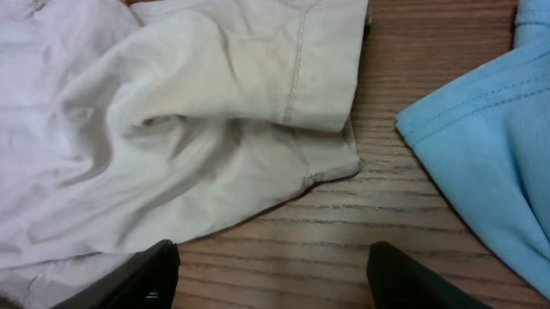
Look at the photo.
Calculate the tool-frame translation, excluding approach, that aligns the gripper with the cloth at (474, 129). Right: 4.0 inches / up: 1.0 inches.
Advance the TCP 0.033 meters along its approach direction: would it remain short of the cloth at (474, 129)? Yes.
